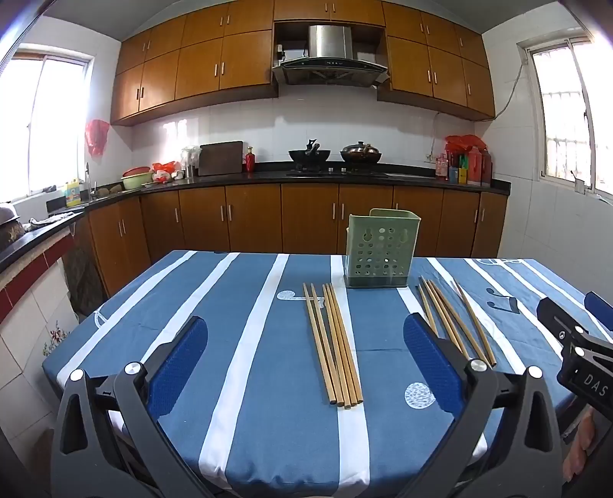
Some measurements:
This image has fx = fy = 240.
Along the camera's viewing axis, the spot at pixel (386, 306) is 38cm out.
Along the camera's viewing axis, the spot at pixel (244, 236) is 160cm out.
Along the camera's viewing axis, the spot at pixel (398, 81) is 138cm out.
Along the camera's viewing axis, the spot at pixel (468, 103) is 139cm out.
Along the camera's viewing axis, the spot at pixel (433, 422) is 17cm out.
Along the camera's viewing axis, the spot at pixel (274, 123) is 184cm out.
